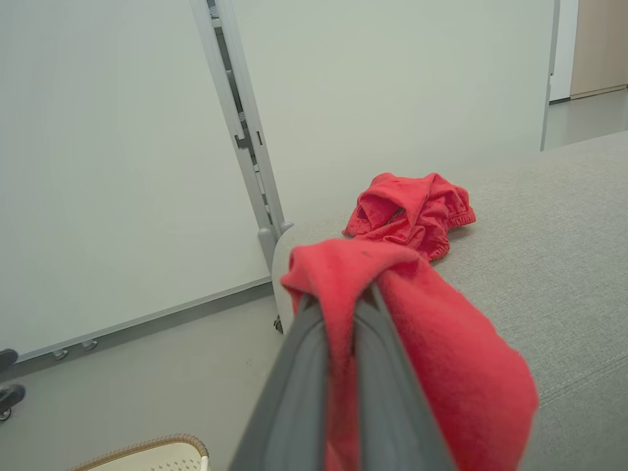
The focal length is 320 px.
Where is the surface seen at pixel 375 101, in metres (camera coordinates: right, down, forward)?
(0.172, -0.372, 0.880)

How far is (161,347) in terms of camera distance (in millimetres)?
926

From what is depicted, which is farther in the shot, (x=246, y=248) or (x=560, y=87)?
(x=560, y=87)

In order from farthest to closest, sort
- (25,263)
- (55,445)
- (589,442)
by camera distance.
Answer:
(25,263), (55,445), (589,442)

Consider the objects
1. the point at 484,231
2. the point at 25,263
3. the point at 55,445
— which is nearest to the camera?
the point at 484,231

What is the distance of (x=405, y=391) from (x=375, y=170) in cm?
93.8

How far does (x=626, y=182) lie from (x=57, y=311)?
1.29 m

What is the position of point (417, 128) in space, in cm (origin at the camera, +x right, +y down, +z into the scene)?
(30.8, -32.0, 94.1)

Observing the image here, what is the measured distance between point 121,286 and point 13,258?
0.25 m

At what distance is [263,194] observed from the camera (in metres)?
0.91

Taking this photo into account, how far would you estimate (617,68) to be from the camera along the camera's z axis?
303.5 centimetres

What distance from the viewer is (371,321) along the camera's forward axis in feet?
0.25

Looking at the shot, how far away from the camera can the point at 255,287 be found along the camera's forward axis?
42.96 inches

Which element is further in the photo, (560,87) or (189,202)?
(560,87)

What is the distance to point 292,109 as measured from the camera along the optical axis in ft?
2.75

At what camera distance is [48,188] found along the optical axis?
765 mm

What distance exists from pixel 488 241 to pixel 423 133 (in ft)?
2.08

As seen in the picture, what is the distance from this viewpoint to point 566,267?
0.34 m

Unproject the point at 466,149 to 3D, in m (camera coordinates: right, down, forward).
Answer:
(0.491, -0.278, 1.009)

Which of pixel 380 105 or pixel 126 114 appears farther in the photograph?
pixel 380 105

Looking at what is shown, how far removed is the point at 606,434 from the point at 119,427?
2.821 ft

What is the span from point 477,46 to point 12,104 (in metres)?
1.17

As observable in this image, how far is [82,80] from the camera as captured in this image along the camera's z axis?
706mm
